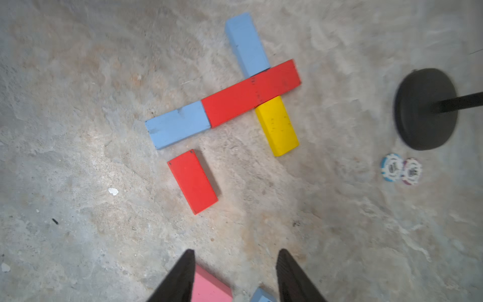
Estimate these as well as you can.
is the pink block at column 210, row 291 more right than the gripper fingers
Answer in JSON.
Answer:
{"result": false}
how much left or right till im lined up with the red block at column 185, row 166
In inches, please. No need to be exact. Answer in JSON. Count right as positive.
Answer:
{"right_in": -2}
Which direction, up or down in its own view, must the hand go to point right at the blue block at column 240, row 29? Answer in JSON.
Answer:
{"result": "up"}
